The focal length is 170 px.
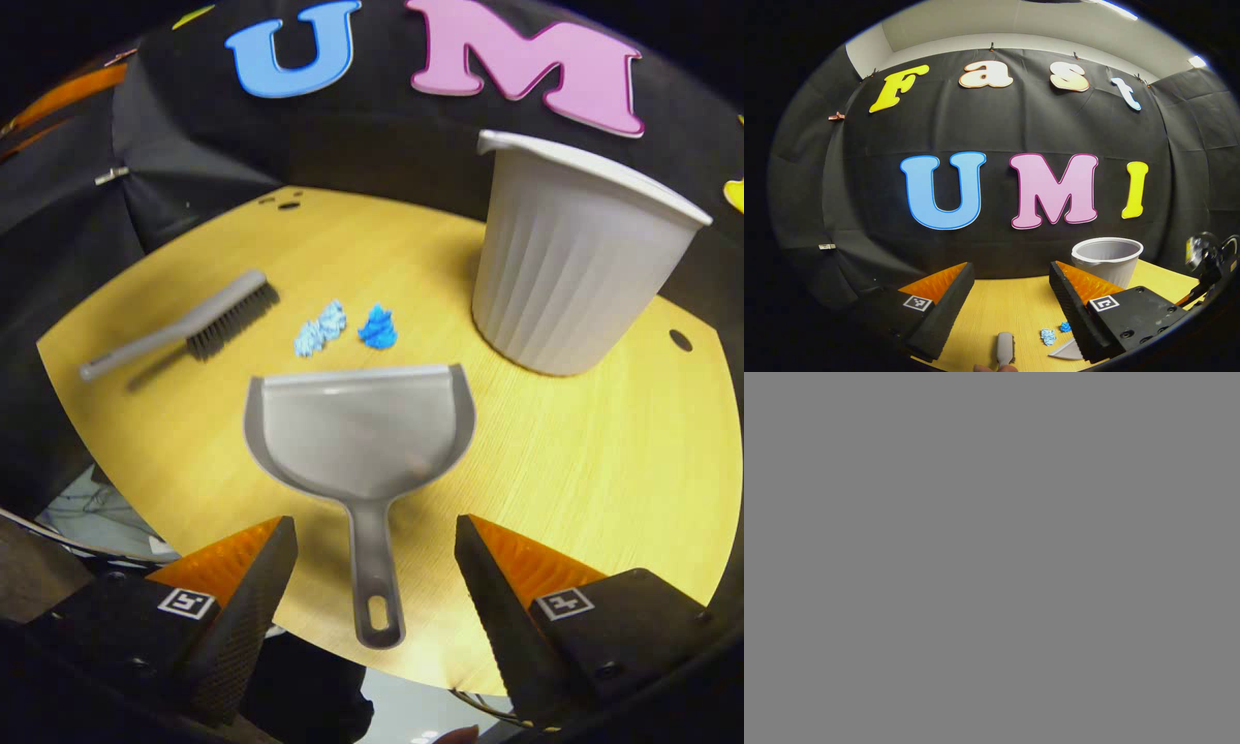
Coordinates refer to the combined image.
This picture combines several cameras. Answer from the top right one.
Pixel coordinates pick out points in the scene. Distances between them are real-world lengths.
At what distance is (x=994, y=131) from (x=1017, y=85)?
0.256 m

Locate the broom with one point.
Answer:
[1005, 348]

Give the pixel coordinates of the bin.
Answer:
(1107, 257)

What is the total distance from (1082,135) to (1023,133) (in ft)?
0.799

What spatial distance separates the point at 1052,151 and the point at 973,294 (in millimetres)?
707

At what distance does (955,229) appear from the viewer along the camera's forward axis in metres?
0.604

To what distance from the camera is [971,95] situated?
569mm

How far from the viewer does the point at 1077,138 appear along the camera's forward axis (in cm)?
55.4

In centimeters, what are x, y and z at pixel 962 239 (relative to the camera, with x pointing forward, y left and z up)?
(61.4, 11.9, -23.7)

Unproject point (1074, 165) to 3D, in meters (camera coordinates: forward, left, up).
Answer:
(0.562, -0.310, 0.090)

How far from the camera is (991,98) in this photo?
564 mm

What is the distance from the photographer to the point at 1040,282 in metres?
0.577

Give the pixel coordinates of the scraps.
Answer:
(1048, 336)

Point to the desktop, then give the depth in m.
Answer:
(1013,305), 0.440 m

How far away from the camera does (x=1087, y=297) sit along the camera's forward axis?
6.8 centimetres

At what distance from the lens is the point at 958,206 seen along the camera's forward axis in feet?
1.913

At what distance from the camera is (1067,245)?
59.0 centimetres

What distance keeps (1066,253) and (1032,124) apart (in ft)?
2.018
